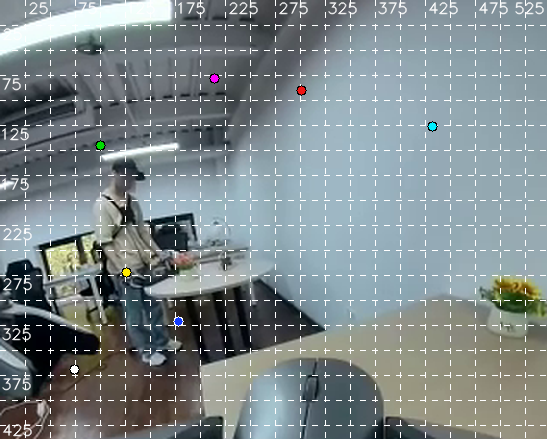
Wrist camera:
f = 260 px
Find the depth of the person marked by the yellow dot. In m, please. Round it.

2.1

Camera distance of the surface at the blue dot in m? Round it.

3.3

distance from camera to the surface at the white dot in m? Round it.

2.2

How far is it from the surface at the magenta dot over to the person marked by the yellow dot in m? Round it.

3.4

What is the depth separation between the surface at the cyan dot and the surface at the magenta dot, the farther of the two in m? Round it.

3.1

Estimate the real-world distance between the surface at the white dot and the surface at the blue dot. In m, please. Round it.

1.4

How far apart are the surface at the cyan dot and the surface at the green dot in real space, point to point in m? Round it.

6.7

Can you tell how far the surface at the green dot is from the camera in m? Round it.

5.7

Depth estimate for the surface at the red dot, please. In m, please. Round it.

2.3

